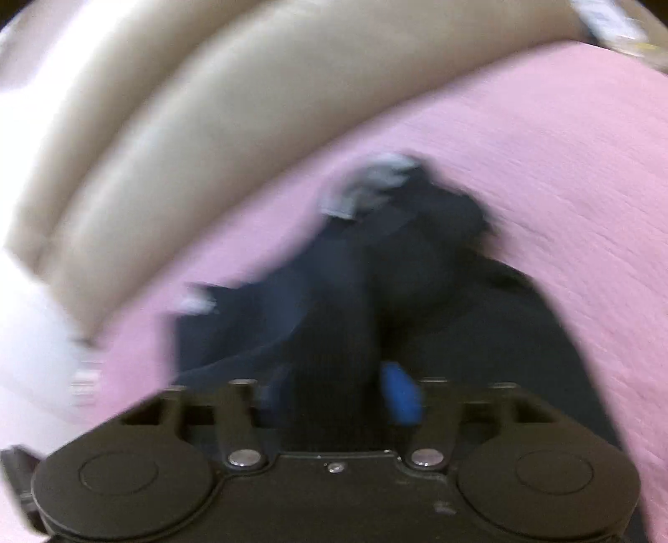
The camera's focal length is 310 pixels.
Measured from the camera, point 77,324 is 0.938 meters away.
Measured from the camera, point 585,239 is 0.233 meters away.
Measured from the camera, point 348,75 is 0.509 meters away.
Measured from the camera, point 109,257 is 0.757 meters away.
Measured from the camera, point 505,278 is 0.233 meters away.
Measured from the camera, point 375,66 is 0.497 meters away.
